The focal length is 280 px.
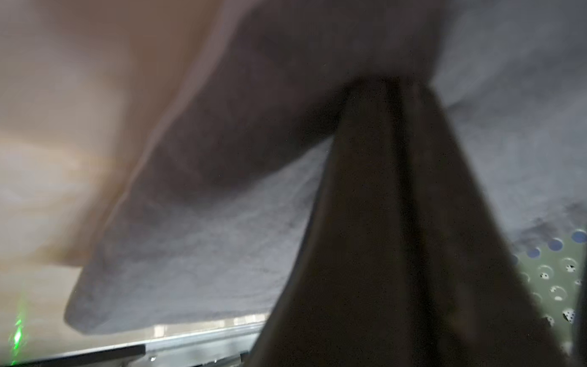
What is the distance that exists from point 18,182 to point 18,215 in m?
0.01

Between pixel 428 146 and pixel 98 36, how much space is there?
69 millimetres

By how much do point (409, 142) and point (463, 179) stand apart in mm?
14

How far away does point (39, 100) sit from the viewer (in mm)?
52

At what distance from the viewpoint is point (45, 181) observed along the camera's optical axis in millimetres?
65

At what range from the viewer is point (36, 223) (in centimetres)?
7.3

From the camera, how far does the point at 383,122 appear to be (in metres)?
0.07

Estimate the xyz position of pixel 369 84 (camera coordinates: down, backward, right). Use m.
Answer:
(-0.024, -0.076, 0.019)

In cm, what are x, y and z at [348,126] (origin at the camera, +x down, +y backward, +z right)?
(-1.2, -6.9, 1.3)

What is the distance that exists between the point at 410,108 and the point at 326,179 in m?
0.03

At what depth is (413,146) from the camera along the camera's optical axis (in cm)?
6.8

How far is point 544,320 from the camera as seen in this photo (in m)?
0.05

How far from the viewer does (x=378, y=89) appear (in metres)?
0.07

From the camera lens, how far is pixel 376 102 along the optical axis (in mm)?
72

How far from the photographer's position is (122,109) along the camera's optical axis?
59 millimetres

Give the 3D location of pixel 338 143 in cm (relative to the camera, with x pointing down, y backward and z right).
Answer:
(-0.8, -6.7, 1.0)
